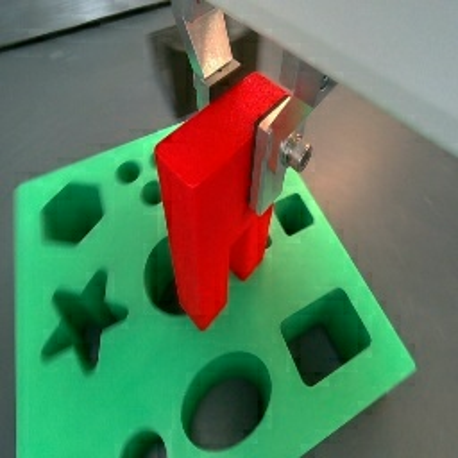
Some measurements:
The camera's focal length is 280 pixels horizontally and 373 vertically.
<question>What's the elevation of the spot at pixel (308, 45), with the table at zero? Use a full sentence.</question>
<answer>The spot at pixel (308, 45) is 191 mm above the table.</answer>
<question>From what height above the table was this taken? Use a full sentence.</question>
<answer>The lens's height over the table is 228 mm.</answer>
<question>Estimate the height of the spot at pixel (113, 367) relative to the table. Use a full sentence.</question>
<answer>Measured up from the table, the spot at pixel (113, 367) is at 49 mm.</answer>
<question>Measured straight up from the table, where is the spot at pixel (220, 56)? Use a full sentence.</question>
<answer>The spot at pixel (220, 56) is 158 mm above the table.</answer>
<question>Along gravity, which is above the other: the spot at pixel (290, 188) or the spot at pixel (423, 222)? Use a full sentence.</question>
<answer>Of the spot at pixel (290, 188) and the spot at pixel (423, 222), the spot at pixel (290, 188) is higher.</answer>
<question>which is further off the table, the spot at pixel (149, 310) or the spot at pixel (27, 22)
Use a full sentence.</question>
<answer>Of the spot at pixel (149, 310) and the spot at pixel (27, 22), the spot at pixel (149, 310) is higher.</answer>
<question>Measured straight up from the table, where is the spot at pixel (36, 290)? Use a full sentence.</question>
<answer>Measured up from the table, the spot at pixel (36, 290) is at 49 mm.</answer>
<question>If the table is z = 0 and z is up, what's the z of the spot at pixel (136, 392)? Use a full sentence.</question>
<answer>The spot at pixel (136, 392) is 49 mm above the table.</answer>
